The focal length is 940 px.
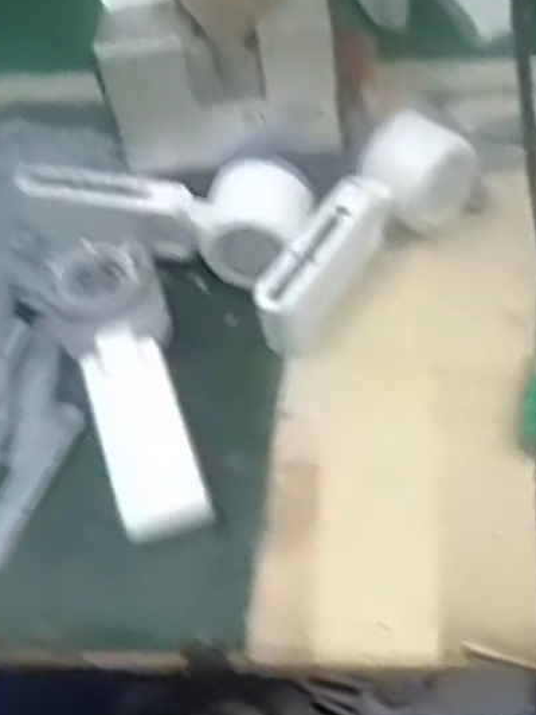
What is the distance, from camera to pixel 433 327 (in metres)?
0.505

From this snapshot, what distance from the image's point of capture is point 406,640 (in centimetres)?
38.6

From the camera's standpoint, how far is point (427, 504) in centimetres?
43.0

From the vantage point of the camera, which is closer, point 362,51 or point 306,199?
point 306,199

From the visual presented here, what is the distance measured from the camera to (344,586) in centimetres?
40.8

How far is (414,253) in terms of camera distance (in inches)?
21.26

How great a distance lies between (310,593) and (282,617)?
1.7 cm

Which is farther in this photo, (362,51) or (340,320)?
(362,51)

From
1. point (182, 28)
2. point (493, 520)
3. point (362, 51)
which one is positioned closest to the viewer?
point (493, 520)

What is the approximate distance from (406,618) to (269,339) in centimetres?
17.4

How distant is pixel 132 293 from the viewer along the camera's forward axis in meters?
0.482

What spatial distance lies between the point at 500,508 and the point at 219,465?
13.7cm

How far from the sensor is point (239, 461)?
1.512 feet

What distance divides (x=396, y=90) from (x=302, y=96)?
14.3cm

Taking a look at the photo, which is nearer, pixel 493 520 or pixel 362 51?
pixel 493 520

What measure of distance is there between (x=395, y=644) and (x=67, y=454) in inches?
7.47

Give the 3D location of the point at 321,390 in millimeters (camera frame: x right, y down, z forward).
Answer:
(28, 17, 482)

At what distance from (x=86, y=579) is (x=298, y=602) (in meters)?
0.098

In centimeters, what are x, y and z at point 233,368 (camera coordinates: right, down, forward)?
(-1.8, 0.6, 49.9)

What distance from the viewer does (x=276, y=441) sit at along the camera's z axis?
1.521 feet

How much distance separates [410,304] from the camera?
1.698 ft

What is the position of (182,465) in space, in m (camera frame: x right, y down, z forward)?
(-0.040, 0.051, 0.443)

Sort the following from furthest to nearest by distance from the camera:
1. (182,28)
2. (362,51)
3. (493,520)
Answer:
1. (362,51)
2. (182,28)
3. (493,520)
